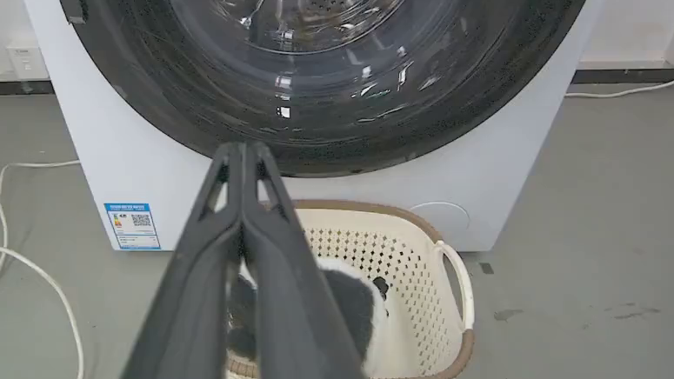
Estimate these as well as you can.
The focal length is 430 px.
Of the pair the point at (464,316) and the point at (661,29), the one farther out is the point at (661,29).
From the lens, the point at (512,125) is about 556 millimeters away.
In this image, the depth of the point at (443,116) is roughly 479 millimeters.
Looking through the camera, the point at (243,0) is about 439 millimeters away.
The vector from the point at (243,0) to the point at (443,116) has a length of 252 millimeters.
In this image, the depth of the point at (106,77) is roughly 415 millimeters.
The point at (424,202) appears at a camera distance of 639 millimeters.
